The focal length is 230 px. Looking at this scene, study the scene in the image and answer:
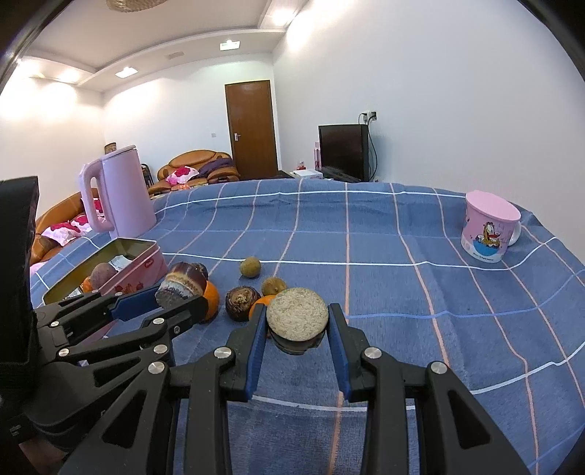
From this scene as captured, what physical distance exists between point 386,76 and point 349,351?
169.8cm

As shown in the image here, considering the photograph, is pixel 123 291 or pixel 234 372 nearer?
pixel 234 372

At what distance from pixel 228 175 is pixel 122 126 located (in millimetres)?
2678

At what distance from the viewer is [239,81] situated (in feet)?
10.782

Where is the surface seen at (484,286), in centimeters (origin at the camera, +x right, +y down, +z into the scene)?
(24.2, 4.5, 20.9)

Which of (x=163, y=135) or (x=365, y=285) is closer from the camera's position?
(x=365, y=285)

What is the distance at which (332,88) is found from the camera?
69.73 inches

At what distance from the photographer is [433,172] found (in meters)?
1.047

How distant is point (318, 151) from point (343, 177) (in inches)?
25.09

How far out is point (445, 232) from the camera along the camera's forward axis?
1.083 feet

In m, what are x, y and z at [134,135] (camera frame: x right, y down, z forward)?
(-3.068, -2.222, 3.047)

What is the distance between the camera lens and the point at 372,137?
1487mm

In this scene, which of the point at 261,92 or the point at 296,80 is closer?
the point at 296,80

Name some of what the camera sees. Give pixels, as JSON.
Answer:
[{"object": "pink cartoon mug", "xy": [488, 234]}]

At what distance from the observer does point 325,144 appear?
1927mm

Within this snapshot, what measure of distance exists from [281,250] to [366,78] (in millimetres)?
1738

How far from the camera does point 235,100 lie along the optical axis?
3447 millimetres

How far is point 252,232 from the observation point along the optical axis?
382mm
